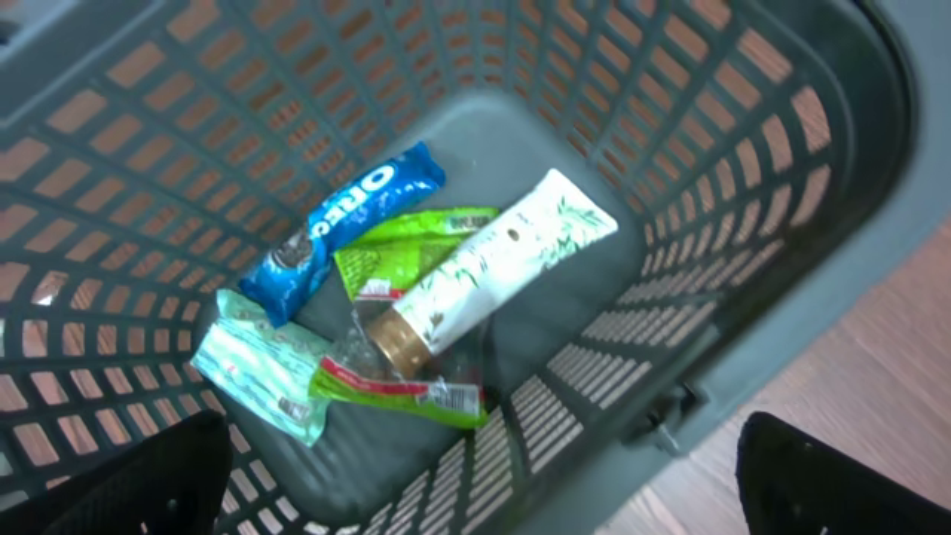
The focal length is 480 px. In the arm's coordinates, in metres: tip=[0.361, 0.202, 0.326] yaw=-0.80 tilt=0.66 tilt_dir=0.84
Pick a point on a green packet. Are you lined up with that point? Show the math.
Green packet: at (259, 358)
Where the gripper would land, going straight down: (495, 384)
Gap right in the picture ≈ -0.188 m
Gap up in the picture ≈ 0.018 m
Picture right, in the arm's axes = (cos(yaw), sin(yaw)) = (cos(-0.80), sin(-0.80)) = (0.697, -0.717)
Picture up, in the arm's axes = (-sin(yaw), cos(yaw)) = (0.717, 0.697)
Move = gap right * picture right + gap up * picture up = -0.188 * (0.697, -0.717) + 0.018 * (0.717, 0.697) = (-0.118, 0.147) m
Goal = tip + move = (0.361, 0.202) + (-0.118, 0.147) = (0.243, 0.349) m
Length of the move = sqrt((-0.118)^2 + 0.147^2) = 0.189 m
Lined up (within 0.02 m)? 0.189 >= 0.02, so no
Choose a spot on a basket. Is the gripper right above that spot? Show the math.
Basket: at (199, 110)
Where the gripper would land, going straight down: (495, 384)
Gap right in the picture ≈ -0.173 m
Gap up in the picture ≈ 0.161 m
Picture right, in the arm's axes = (cos(yaw), sin(yaw)) = (cos(-0.80), sin(-0.80)) = (0.697, -0.717)
Picture up, in the arm's axes = (-sin(yaw), cos(yaw)) = (0.717, 0.697)
Move = gap right * picture right + gap up * picture up = -0.173 * (0.697, -0.717) + 0.161 * (0.717, 0.697) = (-0.005, 0.236) m
Goal = tip + move = (0.361, 0.202) + (-0.005, 0.236) = (0.356, 0.438) m
Length of the move = sqrt((-0.005)^2 + 0.236^2) = 0.236 m
Lined up (within 0.02 m)? 0.236 >= 0.02, so no
